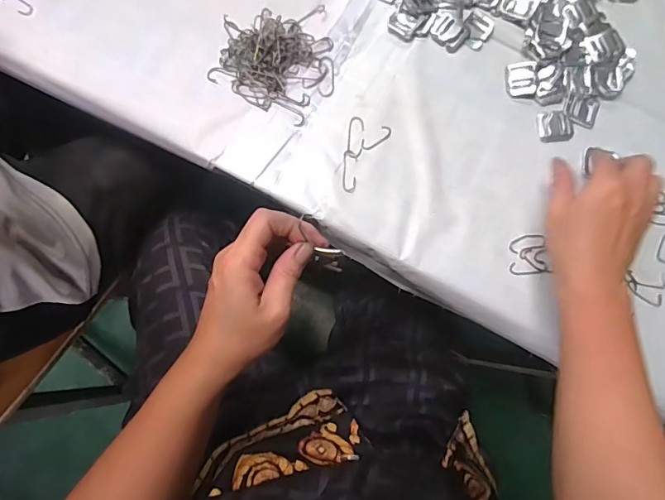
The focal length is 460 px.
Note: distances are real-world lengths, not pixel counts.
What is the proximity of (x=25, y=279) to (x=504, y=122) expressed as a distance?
1.671 feet

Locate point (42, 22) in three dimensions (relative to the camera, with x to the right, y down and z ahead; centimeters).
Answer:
(-30.6, -24.0, 49.1)

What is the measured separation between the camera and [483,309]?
1.443ft

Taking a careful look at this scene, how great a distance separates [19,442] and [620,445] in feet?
4.476

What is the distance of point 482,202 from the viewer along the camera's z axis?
0.456 m

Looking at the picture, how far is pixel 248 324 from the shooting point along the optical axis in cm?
30.8

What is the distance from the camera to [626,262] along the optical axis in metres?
0.354

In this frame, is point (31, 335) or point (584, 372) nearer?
point (584, 372)

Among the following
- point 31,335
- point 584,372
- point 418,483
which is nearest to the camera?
point 418,483

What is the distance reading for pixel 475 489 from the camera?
0.416m

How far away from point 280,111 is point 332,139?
6.1 centimetres

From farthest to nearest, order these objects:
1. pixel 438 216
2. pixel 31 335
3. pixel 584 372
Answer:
pixel 31 335 > pixel 438 216 > pixel 584 372

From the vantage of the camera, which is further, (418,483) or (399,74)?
(399,74)

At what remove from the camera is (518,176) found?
460mm

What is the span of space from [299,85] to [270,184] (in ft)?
0.353

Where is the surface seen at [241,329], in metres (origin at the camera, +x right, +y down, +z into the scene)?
(-0.061, 0.052, 0.307)

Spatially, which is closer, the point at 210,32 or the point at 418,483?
the point at 418,483

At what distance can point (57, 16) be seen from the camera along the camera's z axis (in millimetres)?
493

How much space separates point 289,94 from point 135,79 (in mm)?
157

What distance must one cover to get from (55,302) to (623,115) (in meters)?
0.633

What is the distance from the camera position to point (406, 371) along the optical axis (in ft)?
1.696

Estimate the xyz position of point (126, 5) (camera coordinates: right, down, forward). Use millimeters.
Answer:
(-218, -258, 491)

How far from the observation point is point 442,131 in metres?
0.465
